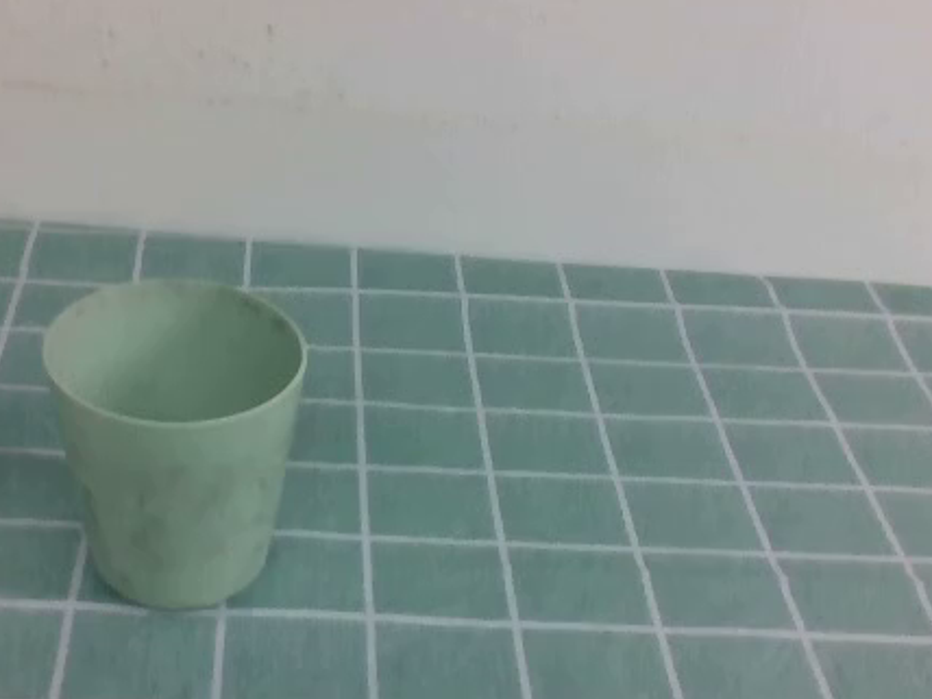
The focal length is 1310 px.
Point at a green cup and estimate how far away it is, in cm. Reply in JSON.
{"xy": [179, 467], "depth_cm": 37.8}
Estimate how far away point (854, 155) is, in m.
0.62
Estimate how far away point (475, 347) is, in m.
0.58
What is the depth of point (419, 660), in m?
0.43
